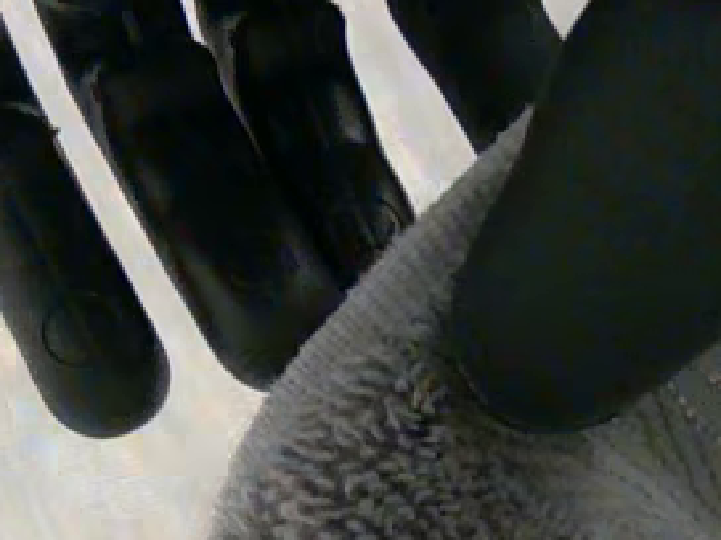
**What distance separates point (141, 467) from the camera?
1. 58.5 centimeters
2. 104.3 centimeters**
1.

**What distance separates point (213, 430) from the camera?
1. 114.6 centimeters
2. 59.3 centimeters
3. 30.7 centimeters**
2.

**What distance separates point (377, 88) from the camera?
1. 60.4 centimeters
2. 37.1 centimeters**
1.

